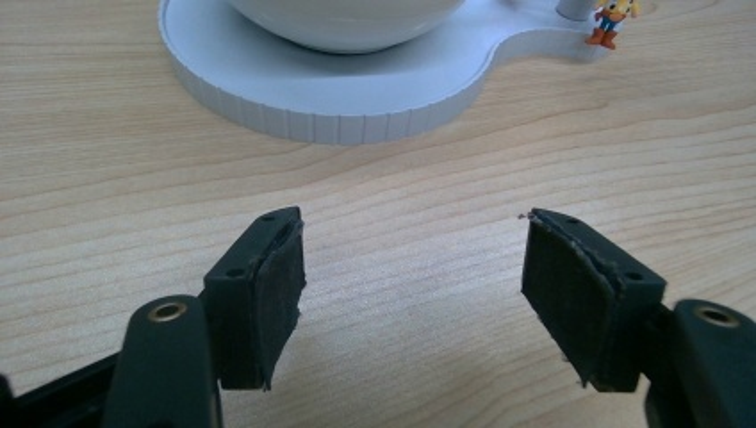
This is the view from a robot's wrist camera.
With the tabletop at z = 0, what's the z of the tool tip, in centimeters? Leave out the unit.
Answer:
2.2
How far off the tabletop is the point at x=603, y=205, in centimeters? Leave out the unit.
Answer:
0.0
